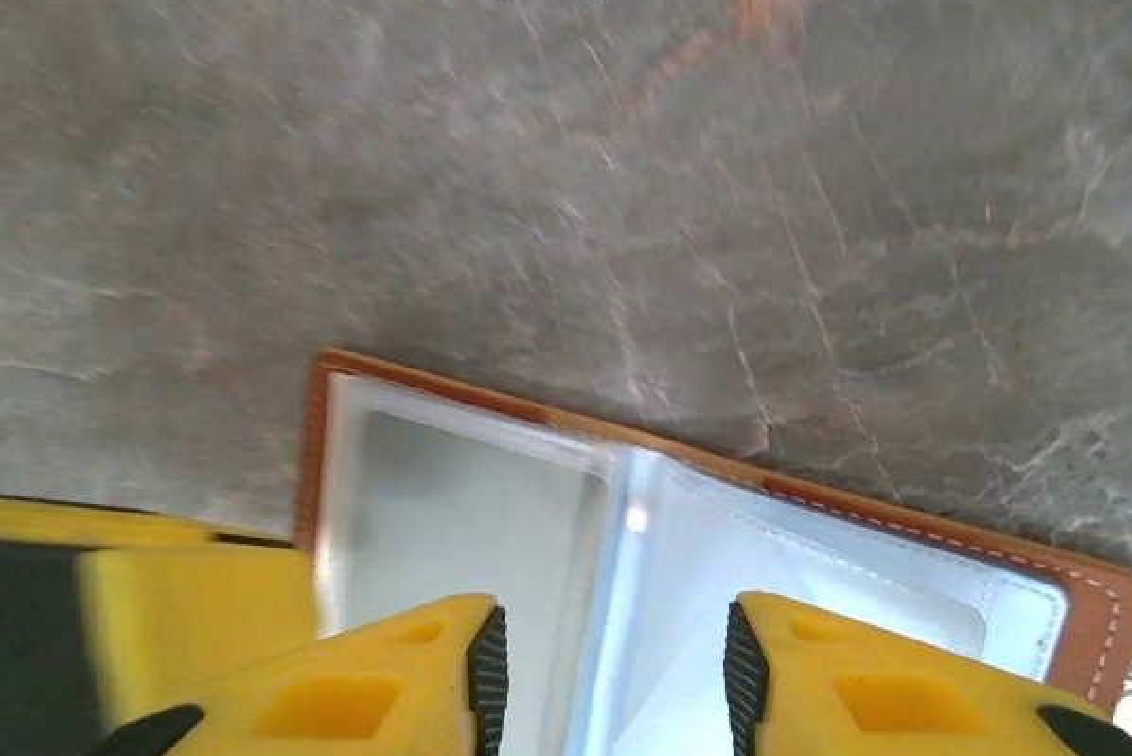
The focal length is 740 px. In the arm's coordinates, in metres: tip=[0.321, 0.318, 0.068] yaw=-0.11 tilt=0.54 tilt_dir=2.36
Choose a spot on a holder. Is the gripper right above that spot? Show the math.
Holder: pixel (758, 525)
Where the gripper would land: (710, 523)
Offset right in the image ≈ 0.008 m
Offset up in the image ≈ 0.001 m
Image right, in the arm's axes = (cos(yaw), sin(yaw)) = (cos(-0.11), sin(-0.11)) = (0.994, -0.110)
Image up, in the arm's axes = (-sin(yaw), cos(yaw)) = (0.110, 0.994)
Move = offset right × image right + offset up × image up = 0.008 × (0.994, -0.110) + 0.001 × (0.110, 0.994) = (0.008, 0.000) m
Goal = tip + move = (0.321, 0.318) + (0.008, 0.000) = (0.329, 0.318) m
Length of the move = √(0.008² + 0.000²) = 0.008 m
Lined up (within 0.02 m)? 0.008 < 0.02, so yes
